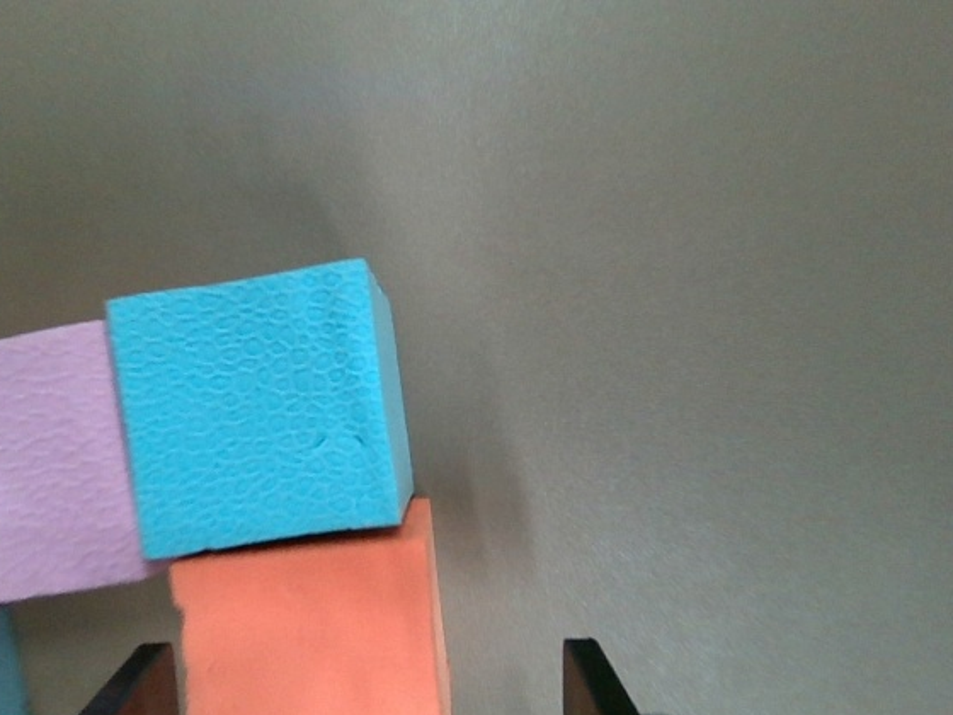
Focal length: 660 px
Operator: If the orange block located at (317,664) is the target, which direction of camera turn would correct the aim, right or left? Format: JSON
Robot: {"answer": "left"}
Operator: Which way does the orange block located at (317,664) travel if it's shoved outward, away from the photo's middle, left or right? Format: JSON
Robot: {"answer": "left"}
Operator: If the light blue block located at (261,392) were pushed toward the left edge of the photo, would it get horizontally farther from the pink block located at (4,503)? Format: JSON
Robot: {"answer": "no"}
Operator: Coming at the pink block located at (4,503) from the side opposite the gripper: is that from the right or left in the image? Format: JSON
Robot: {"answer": "left"}
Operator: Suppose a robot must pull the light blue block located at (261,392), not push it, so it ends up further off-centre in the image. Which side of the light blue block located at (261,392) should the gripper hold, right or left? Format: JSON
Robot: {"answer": "left"}
